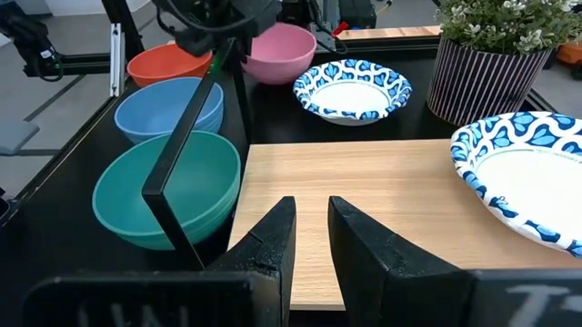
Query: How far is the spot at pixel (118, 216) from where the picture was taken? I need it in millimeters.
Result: Looks like 294 mm.
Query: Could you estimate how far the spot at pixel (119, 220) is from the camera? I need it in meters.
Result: Roughly 0.290 m from the viewpoint.
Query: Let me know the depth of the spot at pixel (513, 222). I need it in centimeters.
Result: Around 21.6 cm.
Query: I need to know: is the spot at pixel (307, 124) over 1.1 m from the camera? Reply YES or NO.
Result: NO.
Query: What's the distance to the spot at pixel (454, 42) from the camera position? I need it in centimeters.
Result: 38.9 cm, roughly.
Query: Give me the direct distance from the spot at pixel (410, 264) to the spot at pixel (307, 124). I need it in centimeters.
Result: Around 41.1 cm, point to point.
